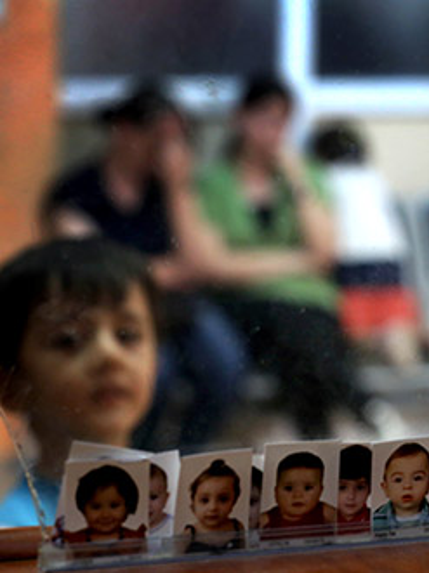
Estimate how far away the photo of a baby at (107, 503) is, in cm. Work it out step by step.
Endpoints: (101, 459), (101, 555)
Actual span ≈ 5.1 cm
Span in the image = 555 − 459 = 96 px
Focal length ≈ 3590 px
Distance from the camera = focal length × actual span / span in the image = 3590 × 5.1 / 96 = 190.7 cm
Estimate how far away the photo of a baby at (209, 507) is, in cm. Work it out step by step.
Endpoints: (216, 451), (216, 552)
Actual span ≈ 5.5 cm
Span in the image = 552 − 451 = 101 px
Distance from the camera = focal length × actual span / span in the image = 3590 × 5.5 / 101 = 195.5 cm
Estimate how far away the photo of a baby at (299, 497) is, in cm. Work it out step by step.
Endpoints: (299, 441), (299, 538)
Actual span ≈ 5.3 cm
Span in the image = 538 − 441 = 97 px
Distance from the camera = focal length × actual span / span in the image = 3590 × 5.3 / 97 = 196.2 cm
